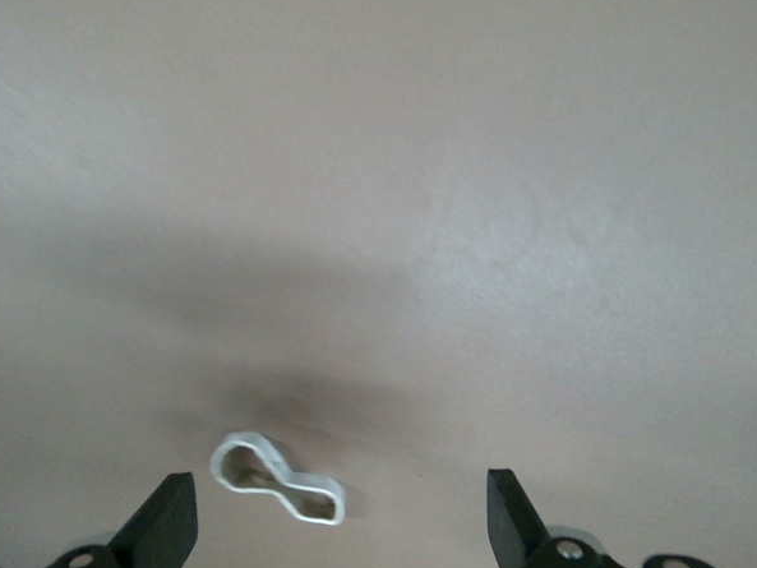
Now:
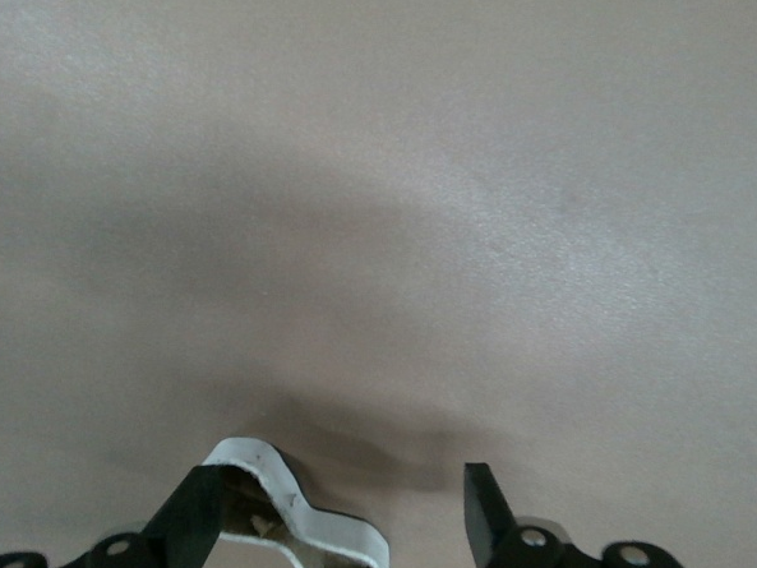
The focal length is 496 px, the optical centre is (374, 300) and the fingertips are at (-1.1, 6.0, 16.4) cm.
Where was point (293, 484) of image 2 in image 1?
[278, 456]
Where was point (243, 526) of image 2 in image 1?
[249, 480]
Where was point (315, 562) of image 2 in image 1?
[297, 499]
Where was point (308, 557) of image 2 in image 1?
[291, 495]
